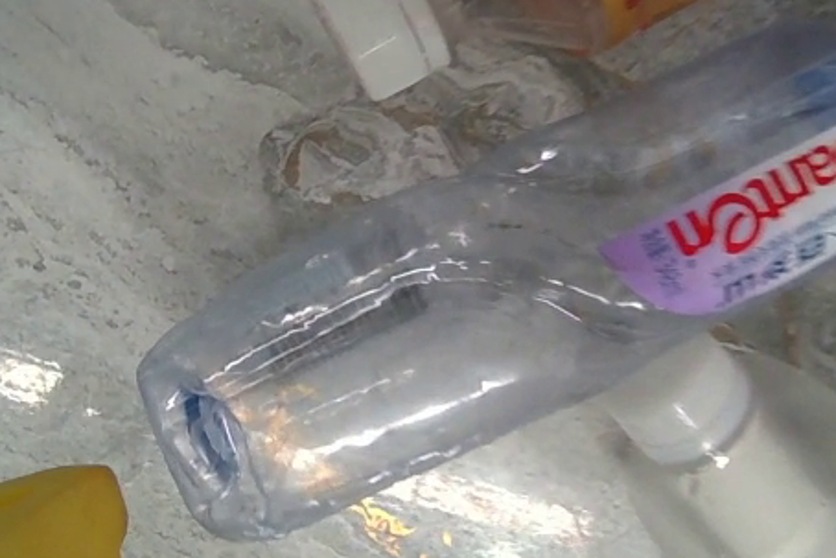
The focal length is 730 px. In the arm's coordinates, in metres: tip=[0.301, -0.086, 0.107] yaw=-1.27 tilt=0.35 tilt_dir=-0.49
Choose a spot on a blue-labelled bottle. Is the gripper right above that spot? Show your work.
Blue-labelled bottle: at (488, 297)
Going straight down, the gripper lands at: (422, 377)
Gap right in the picture ≈ 0.012 m
Gap up in the picture ≈ 0.015 m
Picture right, in the arm's axes = (cos(yaw), sin(yaw)) = (cos(-1.27), sin(-1.27)) = (0.296, -0.955)
Picture up, in the arm's axes = (-sin(yaw), cos(yaw)) = (0.955, 0.296)
Move = gap right × picture right + gap up × picture up = 0.012 × (0.296, -0.955) + 0.015 × (0.955, 0.296) = (0.018, -0.007) m
Target = tip + move = (0.301, -0.086) + (0.018, -0.007) = (0.319, -0.093) m
Distance to move = √(0.018² + (-0.007)²) = 0.019 m
Lined up (within 0.02 m)? 0.019 < 0.02, so yes
